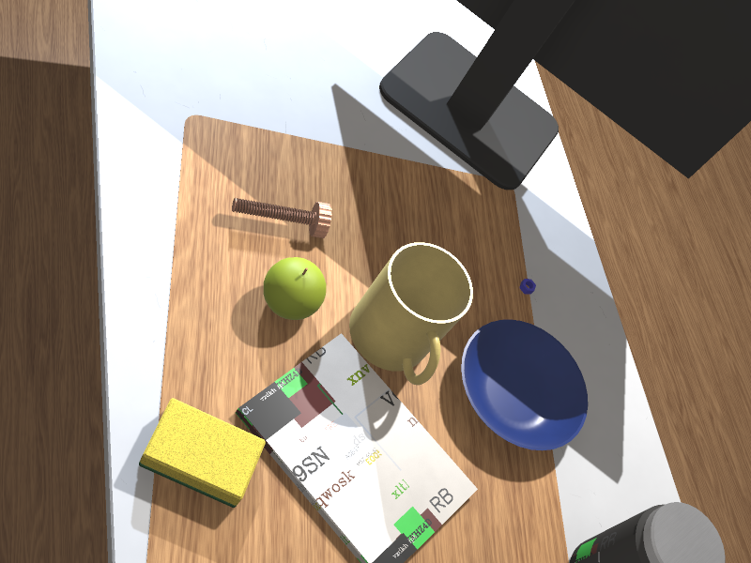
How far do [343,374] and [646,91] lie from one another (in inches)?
18.95

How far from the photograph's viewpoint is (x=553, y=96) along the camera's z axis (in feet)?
7.760

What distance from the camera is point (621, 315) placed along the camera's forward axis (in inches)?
81.28

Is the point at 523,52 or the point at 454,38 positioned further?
the point at 454,38

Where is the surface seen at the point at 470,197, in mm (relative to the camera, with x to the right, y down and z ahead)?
(116, -103, 1136)

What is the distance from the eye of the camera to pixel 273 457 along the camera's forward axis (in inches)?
34.20

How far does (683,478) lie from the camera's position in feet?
6.227

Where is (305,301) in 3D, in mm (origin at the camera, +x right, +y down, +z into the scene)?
(-69, 20, 913)

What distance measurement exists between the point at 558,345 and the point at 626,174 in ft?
4.585

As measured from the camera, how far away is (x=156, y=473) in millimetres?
821

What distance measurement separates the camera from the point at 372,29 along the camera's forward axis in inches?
48.26

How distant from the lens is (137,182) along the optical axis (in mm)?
970

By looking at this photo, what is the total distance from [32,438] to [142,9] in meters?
0.725

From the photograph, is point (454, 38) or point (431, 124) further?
point (454, 38)

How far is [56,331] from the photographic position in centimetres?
156.4

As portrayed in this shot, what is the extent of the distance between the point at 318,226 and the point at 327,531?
0.320 m

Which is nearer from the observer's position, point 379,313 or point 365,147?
point 379,313
